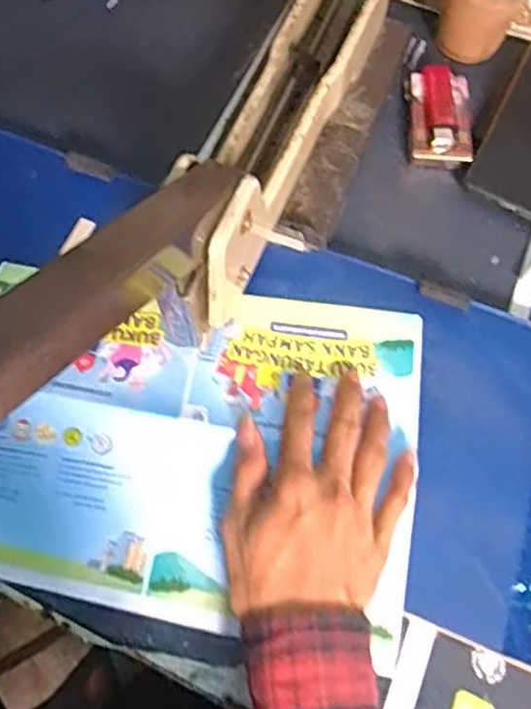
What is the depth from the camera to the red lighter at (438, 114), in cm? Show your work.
Edge pixels: (434, 64), (444, 153)
Real span across the view ≈ 7.7 cm
Span in pixels = √((444 - 434)² + (153 - 64)²) = 90 px
Focal length ≈ 650 px
Distance from the camera = focal length × real span / span in pixels = 650 × 7.7 / 90 = 55.6 cm
